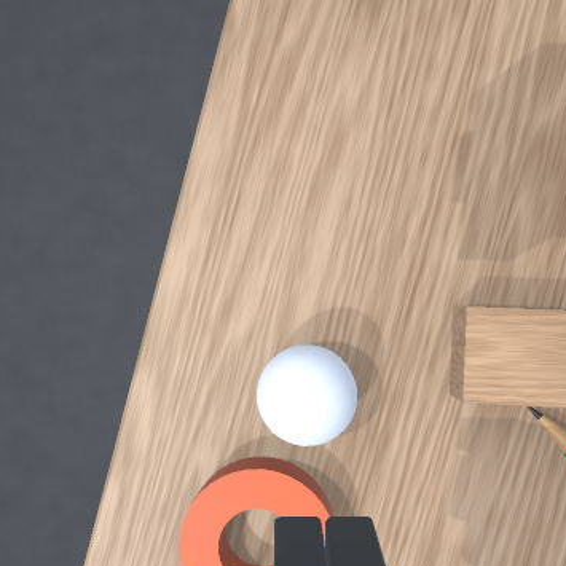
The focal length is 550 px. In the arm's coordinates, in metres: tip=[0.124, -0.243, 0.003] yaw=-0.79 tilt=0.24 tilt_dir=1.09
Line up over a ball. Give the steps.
Ball: at (306, 396)
Where the gripper would land: (319, 438)
Error right in the picture ≈ -0.004 m
Error up in the picture ≈ 0.017 m
Picture right, in the arm's axes = (cos(yaw), sin(yaw)) = (cos(-0.79), sin(-0.79)) = (0.704, -0.710)
Picture up, in the arm's axes = (-sin(yaw), cos(yaw)) = (0.710, 0.704)
Move = error right · picture right + error up · picture up = -0.004 · (0.704, -0.710) + 0.017 · (0.710, 0.704) = (0.009, 0.015) m
Target = tip + move = (0.124, -0.243) + (0.009, 0.015) = (0.133, -0.228) m
Length of the move = √(0.009² + 0.015²) = 0.017 m
Lined up to begin with (within 0.02 m)? 0.017 < 0.02, so yes
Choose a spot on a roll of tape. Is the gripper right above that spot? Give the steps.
Roll of tape: at (212, 549)
Where the gripper would land: (319, 438)
Error right in the picture ≈ -0.044 m
Error up in the picture ≈ -0.048 m
Picture right, in the arm's axes = (cos(yaw), sin(yaw)) = (cos(-0.79), sin(-0.79)) = (0.704, -0.710)
Picture up, in the arm's axes = (-sin(yaw), cos(yaw)) = (0.710, 0.704)
Move = error right · picture right + error up · picture up = -0.044 · (0.704, -0.710) + (-0.048) · (0.710, 0.704) = (-0.065, -0.003) m
Target = tip + move = (0.124, -0.243) + (-0.065, -0.003) = (0.059, -0.246) m
Length of the move = √((-0.065)² + (-0.003)²) = 0.065 m
Lined up (within 0.02 m)? 0.065 ≥ 0.02, so no
